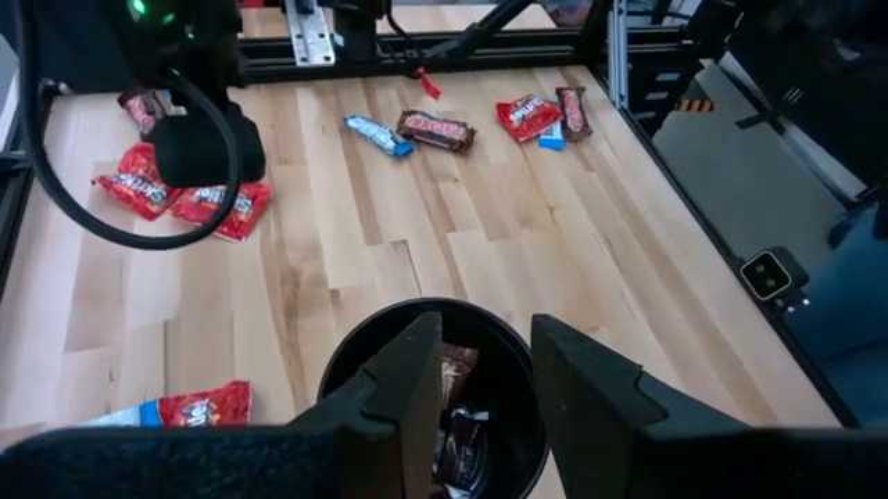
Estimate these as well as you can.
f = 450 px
Prompt: Which side of the black cup is the midpoint between the red candy at pixel 214,408 and the black cup, right or left?
Response: left

Prompt: To stack the red candy at pixel 214,408 on top of the black cup, which way across the picture must the red candy at pixel 214,408 be moved, right or left?
Response: right

